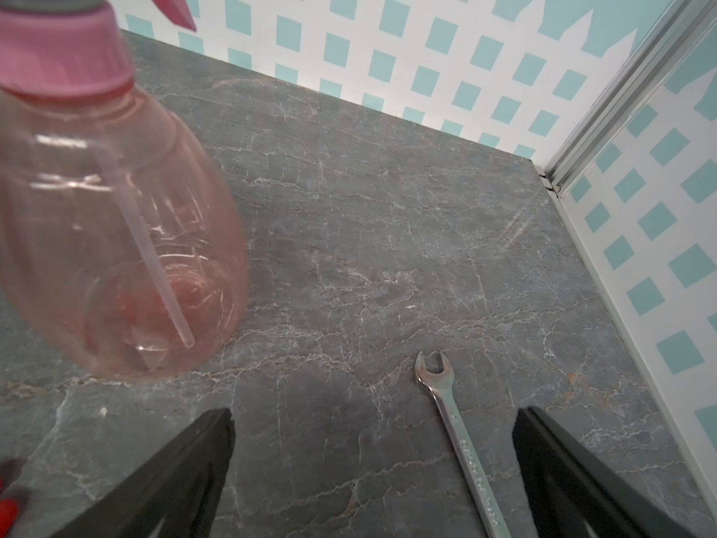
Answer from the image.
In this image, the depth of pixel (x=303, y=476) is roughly 15 centimetres.
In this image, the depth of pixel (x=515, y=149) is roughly 45 centimetres.
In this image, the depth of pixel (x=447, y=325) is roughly 22 centimetres.
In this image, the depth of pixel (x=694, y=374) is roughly 26 centimetres.
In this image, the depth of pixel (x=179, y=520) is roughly 8 centimetres.
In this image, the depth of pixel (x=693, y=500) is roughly 19 centimetres.
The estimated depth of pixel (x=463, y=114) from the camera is 42 centimetres.
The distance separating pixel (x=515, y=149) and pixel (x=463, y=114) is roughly 10 centimetres.
